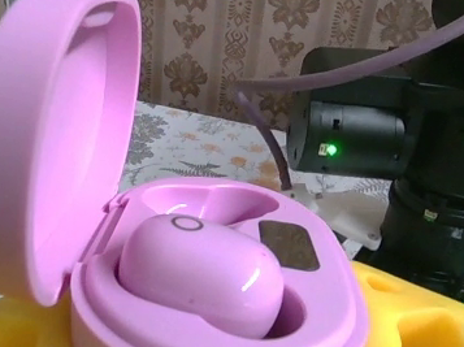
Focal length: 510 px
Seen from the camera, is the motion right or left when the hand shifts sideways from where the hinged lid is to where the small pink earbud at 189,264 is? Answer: Right
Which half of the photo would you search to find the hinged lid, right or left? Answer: Left
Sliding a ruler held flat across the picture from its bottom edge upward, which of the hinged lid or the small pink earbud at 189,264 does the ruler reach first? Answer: The small pink earbud
